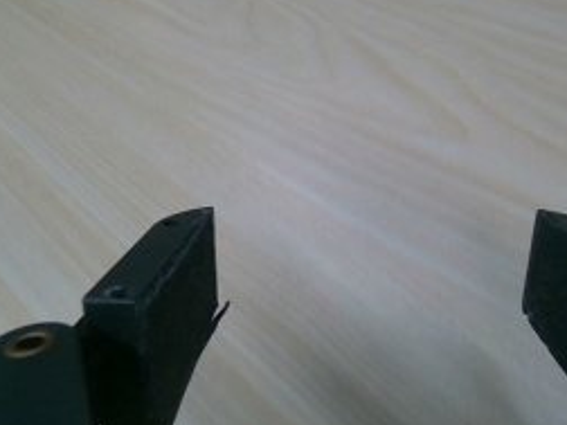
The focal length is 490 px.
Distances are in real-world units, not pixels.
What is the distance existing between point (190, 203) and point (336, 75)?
0.075m

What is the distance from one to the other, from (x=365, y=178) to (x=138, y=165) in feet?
0.267

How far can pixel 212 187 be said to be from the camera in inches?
6.61

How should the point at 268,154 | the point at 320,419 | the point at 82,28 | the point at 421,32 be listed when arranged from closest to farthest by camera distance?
the point at 320,419 < the point at 268,154 < the point at 421,32 < the point at 82,28

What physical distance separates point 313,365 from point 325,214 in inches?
1.85

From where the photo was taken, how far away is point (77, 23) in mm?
236

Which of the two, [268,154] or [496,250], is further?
[268,154]

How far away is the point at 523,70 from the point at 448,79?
0.090 ft

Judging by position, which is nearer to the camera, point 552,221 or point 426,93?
point 552,221

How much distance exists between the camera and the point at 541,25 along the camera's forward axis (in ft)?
0.606

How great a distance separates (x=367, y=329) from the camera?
0.132m

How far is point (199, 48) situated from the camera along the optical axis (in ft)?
0.694

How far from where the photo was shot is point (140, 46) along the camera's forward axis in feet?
0.717

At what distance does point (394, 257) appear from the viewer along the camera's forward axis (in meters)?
0.142

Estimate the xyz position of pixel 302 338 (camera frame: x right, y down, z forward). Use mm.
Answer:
(5, 34, 134)

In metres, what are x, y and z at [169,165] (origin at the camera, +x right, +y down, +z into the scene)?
(-0.040, -0.017, 0.177)

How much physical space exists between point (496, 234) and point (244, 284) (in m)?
0.076

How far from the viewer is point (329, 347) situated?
13.1 centimetres

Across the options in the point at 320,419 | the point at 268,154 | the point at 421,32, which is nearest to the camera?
the point at 320,419

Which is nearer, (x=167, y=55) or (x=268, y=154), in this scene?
(x=268, y=154)

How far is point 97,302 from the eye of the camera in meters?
0.068

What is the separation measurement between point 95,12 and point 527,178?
208mm

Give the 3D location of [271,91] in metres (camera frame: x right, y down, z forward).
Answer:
(-0.004, -0.047, 0.189)
